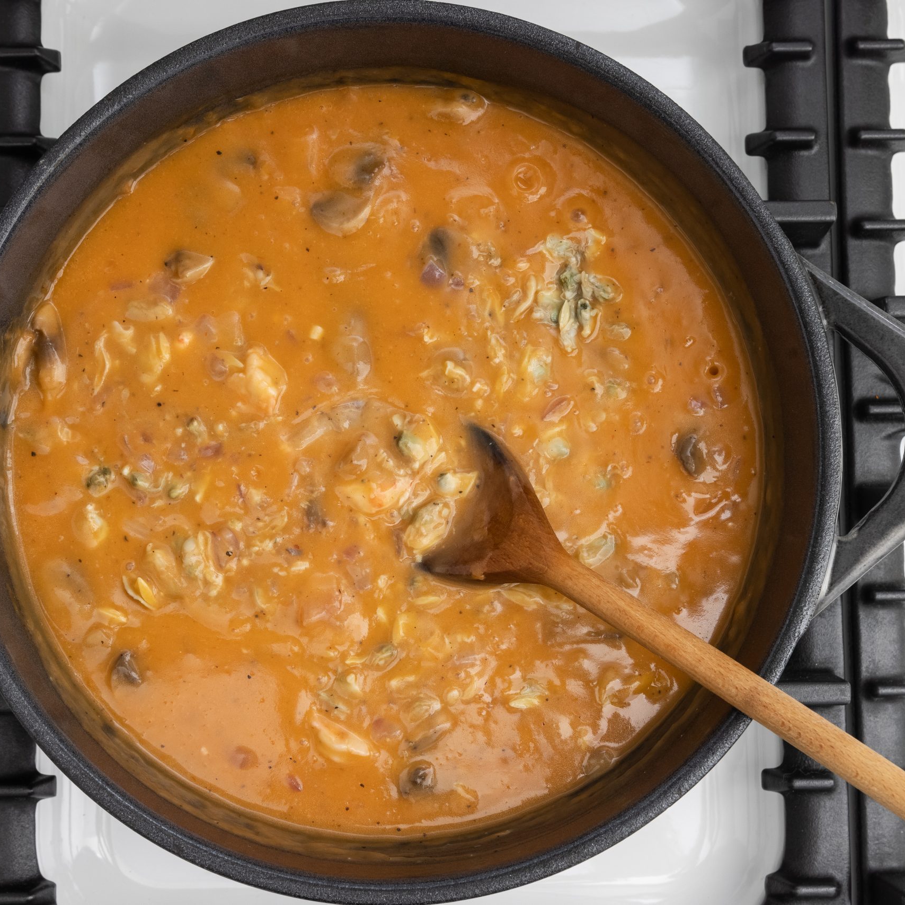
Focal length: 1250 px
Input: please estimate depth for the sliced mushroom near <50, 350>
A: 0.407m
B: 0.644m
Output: A
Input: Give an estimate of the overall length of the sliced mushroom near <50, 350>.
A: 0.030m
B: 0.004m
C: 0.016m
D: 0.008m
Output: A
